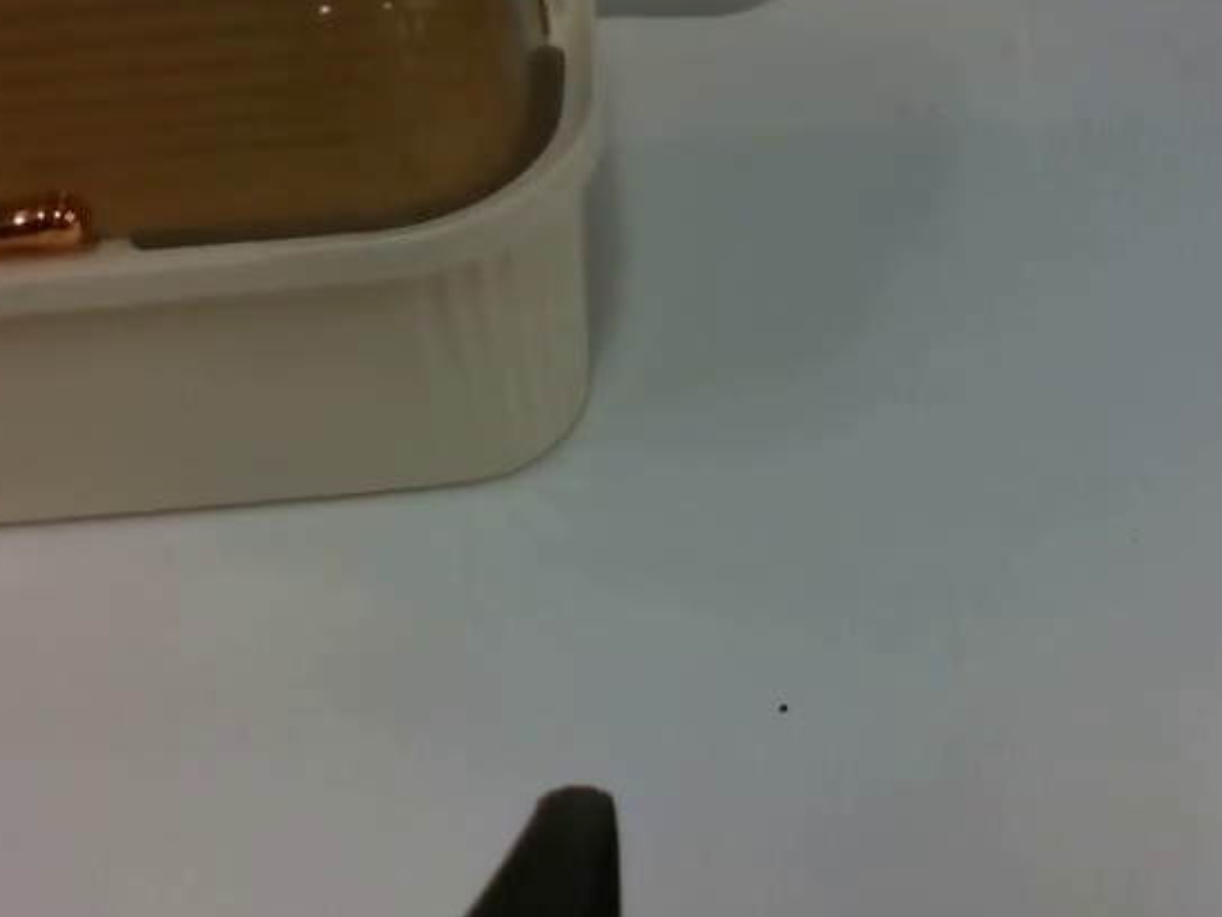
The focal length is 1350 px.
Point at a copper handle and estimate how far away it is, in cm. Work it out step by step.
Position in the image: (47, 224)
Opposite edges: (25, 199), (30, 255)
Span in pixels = √((30 − 25)² + (255 − 199)²) = 56 px
True span ≈ 1.6 cm
Distance = focal length × true span ÷ span in pixels = 1350 × 1.6 ÷ 56 = 38.6 cm
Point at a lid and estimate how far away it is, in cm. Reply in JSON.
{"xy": [212, 90], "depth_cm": 39.5}
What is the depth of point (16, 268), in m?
0.404
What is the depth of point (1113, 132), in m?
0.643
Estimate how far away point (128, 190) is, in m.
0.403
